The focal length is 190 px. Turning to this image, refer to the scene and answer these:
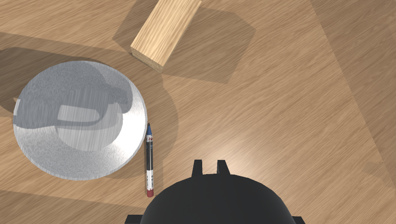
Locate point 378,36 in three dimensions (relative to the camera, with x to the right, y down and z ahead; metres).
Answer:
(1.181, -0.493, 1.252)

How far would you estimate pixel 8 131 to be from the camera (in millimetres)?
238

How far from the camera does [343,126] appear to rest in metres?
0.375

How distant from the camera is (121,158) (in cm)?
25.4

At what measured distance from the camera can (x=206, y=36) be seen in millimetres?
301

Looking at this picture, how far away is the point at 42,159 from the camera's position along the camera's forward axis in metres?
0.232

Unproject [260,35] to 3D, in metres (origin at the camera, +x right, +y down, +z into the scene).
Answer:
(0.106, -0.131, 0.326)

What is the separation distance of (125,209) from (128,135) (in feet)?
0.355

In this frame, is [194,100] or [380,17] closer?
[194,100]

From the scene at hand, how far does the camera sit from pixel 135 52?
0.796ft

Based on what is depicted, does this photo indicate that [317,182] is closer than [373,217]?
Yes

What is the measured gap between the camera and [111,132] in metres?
0.264

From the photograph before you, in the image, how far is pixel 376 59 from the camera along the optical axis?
1252mm

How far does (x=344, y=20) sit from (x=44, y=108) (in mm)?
1547

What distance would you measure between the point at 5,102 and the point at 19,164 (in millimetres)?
79

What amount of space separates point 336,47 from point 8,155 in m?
1.490

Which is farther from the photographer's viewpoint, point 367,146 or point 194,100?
point 367,146
